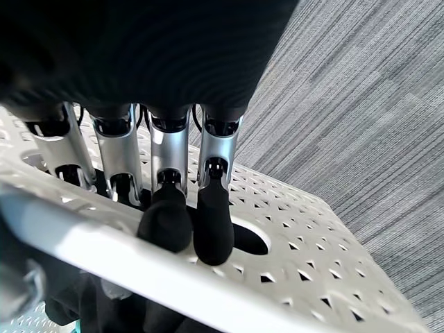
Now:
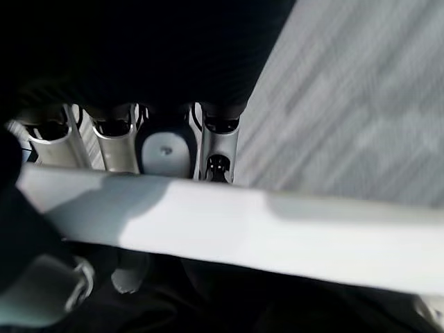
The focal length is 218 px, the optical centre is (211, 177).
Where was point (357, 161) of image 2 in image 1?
[372, 137]
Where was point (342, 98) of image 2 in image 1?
[369, 72]
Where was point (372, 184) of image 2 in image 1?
[382, 159]
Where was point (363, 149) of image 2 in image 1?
[380, 125]
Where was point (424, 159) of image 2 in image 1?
[436, 141]
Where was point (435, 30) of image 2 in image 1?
out of view
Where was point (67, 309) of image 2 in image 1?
on the gripper
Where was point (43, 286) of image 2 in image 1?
on the gripper
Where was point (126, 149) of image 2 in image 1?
on the gripper
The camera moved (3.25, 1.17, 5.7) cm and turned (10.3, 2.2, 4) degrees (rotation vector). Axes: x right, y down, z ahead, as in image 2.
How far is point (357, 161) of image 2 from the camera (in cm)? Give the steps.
In image 1: (372, 137)
Lens distortion: small
Corrected for the turn = (372, 137) rotated by (-10.3, -2.2, -4) degrees = (355, 167)
Shift in y = 167 - 161 = 6 px, too small to triangulate
Depth by eye: about 54.8 cm
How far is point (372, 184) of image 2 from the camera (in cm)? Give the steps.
In image 1: (382, 159)
Lens distortion: small
Corrected for the turn = (382, 159) rotated by (-10.3, -2.2, -4) degrees = (368, 187)
Shift in x = 368 - 372 = -4 px, too small to triangulate
Depth by eye: about 52.9 cm
